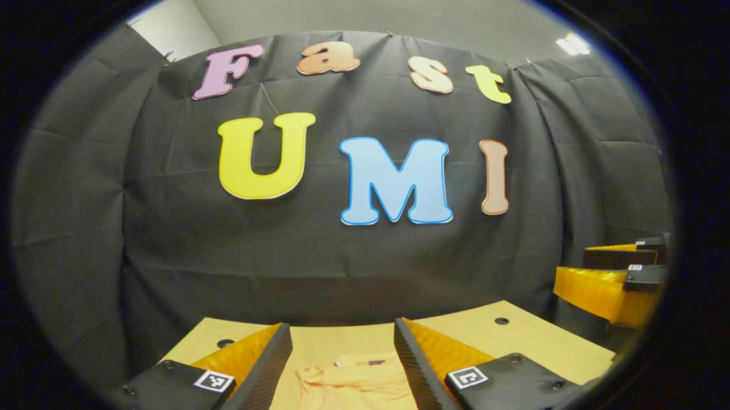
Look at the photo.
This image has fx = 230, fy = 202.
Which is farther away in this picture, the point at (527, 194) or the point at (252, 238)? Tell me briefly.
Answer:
The point at (527, 194) is deeper.
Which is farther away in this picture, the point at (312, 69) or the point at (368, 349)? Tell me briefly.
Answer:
The point at (312, 69) is deeper.
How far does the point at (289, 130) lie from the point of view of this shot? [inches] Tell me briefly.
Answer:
Close to 26.8 inches.
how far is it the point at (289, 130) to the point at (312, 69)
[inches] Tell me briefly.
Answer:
That's roughly 12.7 inches.
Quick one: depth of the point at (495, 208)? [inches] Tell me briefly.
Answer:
29.0 inches or so.
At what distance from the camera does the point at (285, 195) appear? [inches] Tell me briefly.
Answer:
That's 26.4 inches.
